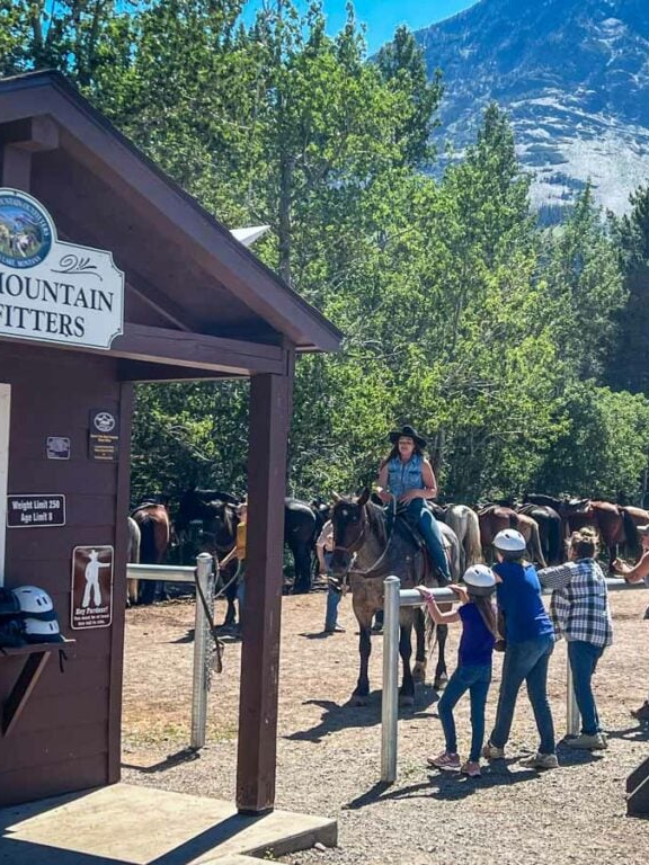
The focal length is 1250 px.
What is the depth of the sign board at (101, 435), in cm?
780.5
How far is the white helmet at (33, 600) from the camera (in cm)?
709.4
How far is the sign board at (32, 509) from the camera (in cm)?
738.3
